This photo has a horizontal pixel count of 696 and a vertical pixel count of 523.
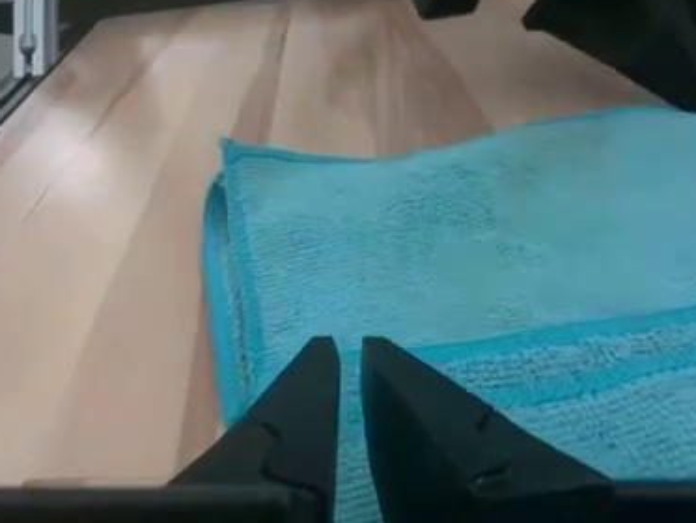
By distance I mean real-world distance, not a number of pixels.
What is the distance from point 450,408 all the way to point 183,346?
0.323ft

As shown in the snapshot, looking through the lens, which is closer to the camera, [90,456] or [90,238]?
[90,456]

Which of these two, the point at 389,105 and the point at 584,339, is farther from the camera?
the point at 389,105

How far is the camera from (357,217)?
0.19 meters

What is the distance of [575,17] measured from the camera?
0.852 ft

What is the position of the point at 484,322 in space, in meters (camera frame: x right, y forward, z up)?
(0.034, 0.158, -0.015)

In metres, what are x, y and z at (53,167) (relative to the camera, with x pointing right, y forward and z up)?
(-0.126, 0.247, 0.040)

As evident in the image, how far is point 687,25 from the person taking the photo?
0.769ft

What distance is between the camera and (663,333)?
0.486 ft

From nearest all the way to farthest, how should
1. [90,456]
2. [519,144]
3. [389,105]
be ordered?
[90,456] → [519,144] → [389,105]

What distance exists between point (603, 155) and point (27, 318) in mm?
195

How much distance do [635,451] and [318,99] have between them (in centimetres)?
20.1

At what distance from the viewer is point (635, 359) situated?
0.14m

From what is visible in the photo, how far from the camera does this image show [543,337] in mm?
150

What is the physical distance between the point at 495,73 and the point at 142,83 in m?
0.18

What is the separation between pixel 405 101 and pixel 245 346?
15.3 cm

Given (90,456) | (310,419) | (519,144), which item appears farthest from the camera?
(519,144)

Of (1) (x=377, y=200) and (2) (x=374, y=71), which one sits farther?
(2) (x=374, y=71)

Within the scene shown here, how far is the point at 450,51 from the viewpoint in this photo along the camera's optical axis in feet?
1.01

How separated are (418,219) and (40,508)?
164 millimetres

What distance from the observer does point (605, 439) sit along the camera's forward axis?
12.8 cm

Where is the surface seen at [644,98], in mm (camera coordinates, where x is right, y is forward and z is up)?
(118, 253, 66)

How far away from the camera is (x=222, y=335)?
161 mm
